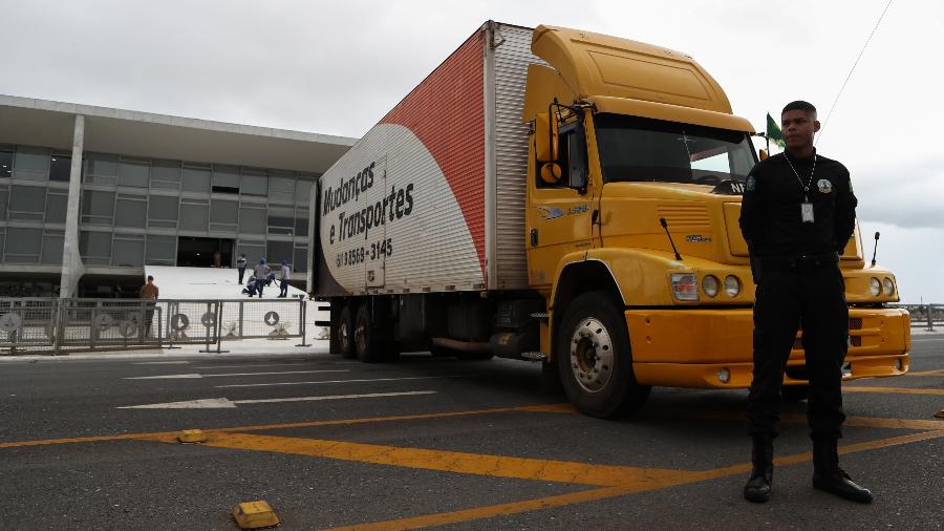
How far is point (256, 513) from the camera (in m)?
2.818
